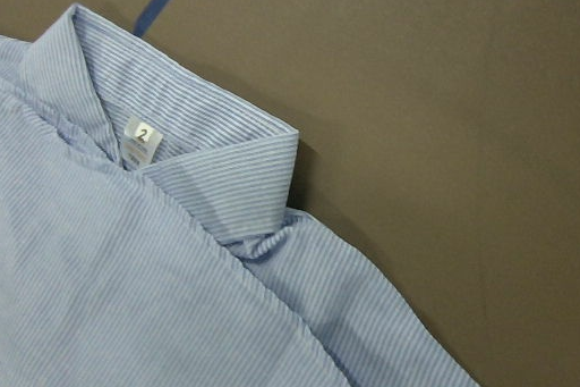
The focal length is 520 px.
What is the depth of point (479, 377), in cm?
21.8
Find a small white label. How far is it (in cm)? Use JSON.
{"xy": [141, 137], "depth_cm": 27.1}
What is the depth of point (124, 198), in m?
0.261
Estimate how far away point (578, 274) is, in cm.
21.1
